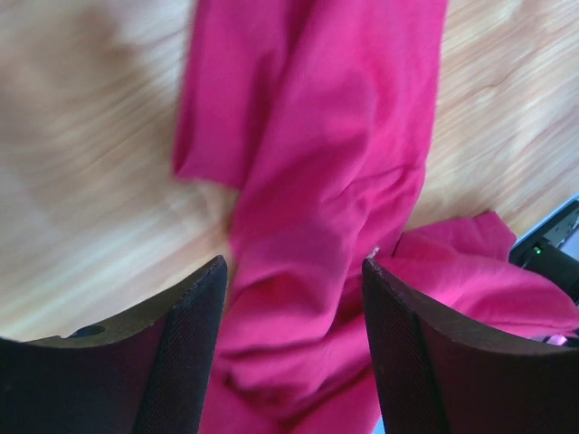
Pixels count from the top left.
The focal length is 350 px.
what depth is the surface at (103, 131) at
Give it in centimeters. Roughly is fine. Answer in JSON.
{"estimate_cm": 12}
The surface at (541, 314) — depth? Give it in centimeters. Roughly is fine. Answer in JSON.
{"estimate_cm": 28}
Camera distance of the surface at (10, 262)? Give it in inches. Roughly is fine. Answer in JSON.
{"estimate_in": 5}
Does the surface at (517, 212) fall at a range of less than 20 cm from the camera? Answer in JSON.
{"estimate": false}
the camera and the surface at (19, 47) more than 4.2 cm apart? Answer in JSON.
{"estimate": true}
